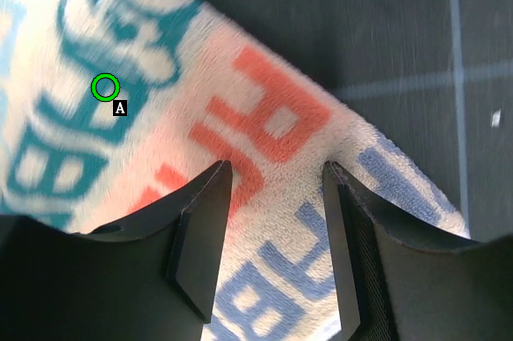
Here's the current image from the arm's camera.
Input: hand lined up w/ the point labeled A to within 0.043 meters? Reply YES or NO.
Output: NO.
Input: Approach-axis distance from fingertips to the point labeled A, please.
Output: 0.027 meters.
